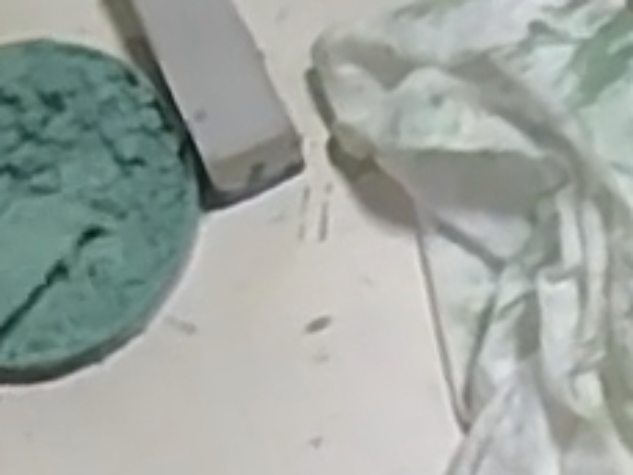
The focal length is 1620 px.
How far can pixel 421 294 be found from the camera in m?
0.406

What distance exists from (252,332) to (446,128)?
7.8cm

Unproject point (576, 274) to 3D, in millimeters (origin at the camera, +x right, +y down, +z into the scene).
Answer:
(57, 8, 355)

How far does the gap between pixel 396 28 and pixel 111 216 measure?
88mm

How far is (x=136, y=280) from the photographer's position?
408 millimetres

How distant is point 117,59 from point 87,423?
98 mm

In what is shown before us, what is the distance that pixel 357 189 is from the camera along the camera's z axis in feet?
1.363

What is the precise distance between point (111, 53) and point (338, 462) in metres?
0.125

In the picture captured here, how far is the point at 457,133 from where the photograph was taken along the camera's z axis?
0.368 metres

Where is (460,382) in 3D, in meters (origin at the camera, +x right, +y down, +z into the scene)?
(0.035, 0.035, 0.396)

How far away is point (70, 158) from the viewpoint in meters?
0.415

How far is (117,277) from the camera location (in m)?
0.408

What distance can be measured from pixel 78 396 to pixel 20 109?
0.074 meters

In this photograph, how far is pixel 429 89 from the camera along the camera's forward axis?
1.242ft

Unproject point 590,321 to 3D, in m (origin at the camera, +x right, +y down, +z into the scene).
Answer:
(0.060, 0.019, 0.354)

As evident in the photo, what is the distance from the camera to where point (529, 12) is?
36.1 centimetres

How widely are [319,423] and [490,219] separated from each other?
2.59 inches

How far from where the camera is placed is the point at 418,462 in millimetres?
394
